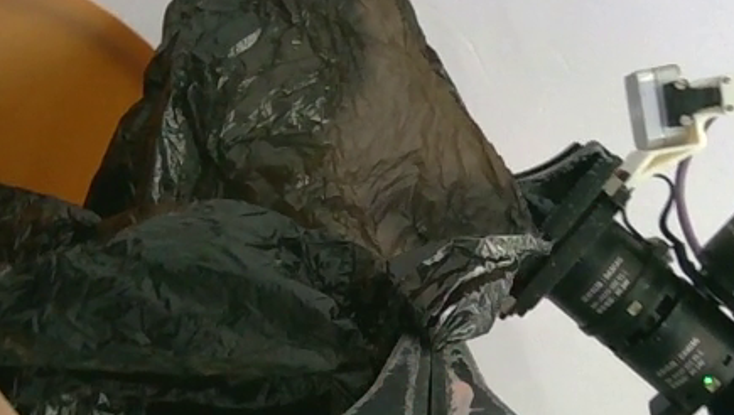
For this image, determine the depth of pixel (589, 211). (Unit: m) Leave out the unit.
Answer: 0.353
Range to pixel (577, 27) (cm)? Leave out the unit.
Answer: 63.8
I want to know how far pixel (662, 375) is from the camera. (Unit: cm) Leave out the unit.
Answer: 37.7
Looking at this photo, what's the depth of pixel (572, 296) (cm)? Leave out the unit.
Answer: 37.5
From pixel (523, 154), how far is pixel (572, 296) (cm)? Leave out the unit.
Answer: 32.2
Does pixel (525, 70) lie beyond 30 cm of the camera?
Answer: yes
